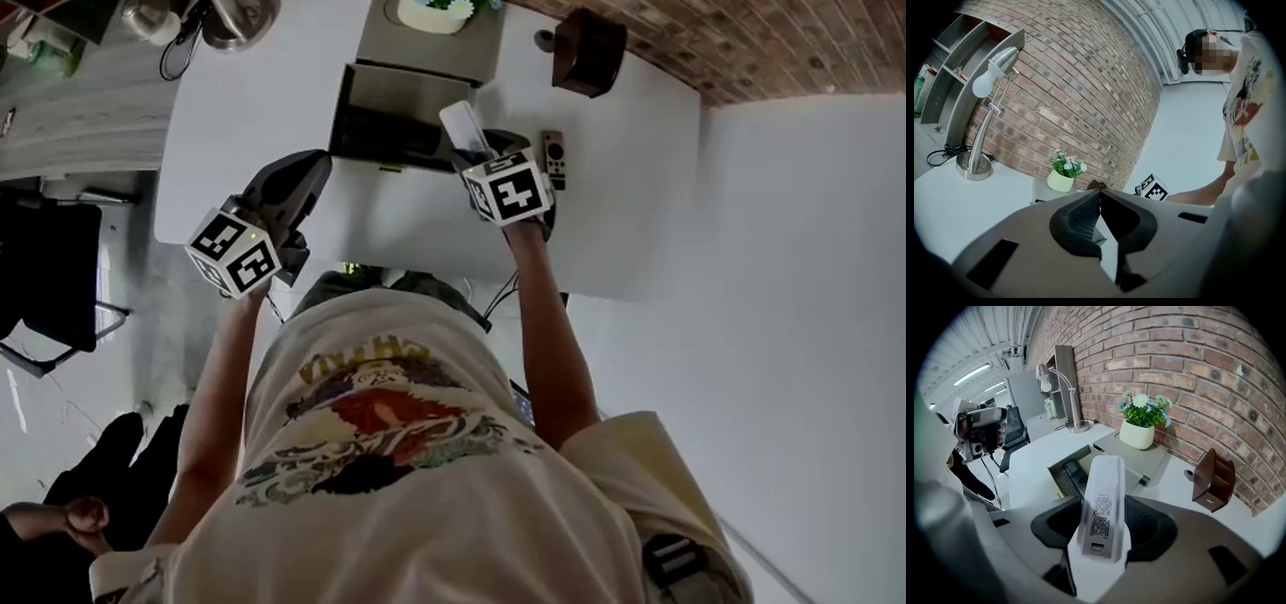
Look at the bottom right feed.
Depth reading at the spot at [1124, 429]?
11.9in
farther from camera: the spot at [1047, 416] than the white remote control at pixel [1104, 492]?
Yes
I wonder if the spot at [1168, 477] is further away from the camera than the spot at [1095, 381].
No
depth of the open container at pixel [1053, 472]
11.1in
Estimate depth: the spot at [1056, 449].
15.9in
